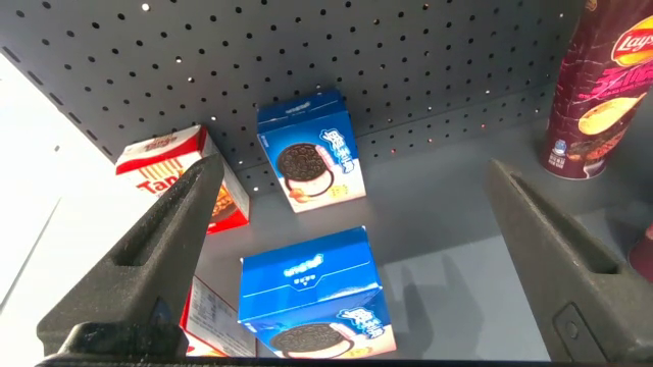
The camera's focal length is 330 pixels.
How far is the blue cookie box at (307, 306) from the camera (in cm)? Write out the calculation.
True span ≈ 9.4 cm
Edges: (241, 324), (382, 287)
Span in pixels = √((382 − 241)² + (324 − 287)²) = 146 px
Distance = focal length × true span / span in pixels = 330 × 9.4 / 146 = 21.2 cm
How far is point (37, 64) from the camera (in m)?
0.325
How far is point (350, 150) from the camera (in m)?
0.386
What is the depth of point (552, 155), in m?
0.379
